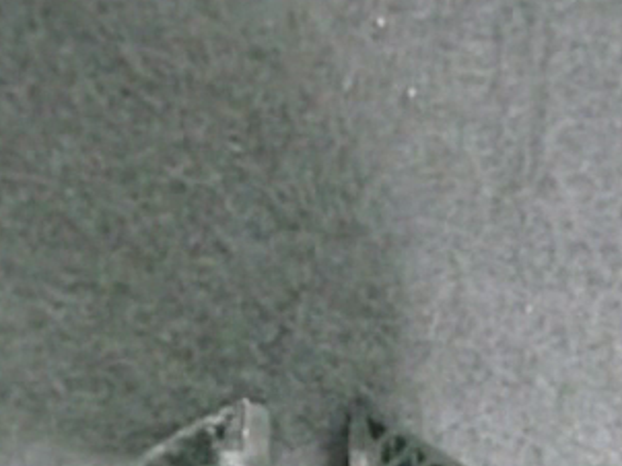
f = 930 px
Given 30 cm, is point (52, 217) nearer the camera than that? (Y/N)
Y
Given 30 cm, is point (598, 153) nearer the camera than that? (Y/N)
Y
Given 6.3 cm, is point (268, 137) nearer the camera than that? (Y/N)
N
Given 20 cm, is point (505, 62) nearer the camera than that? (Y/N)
Y
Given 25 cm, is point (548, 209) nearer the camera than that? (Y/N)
Y
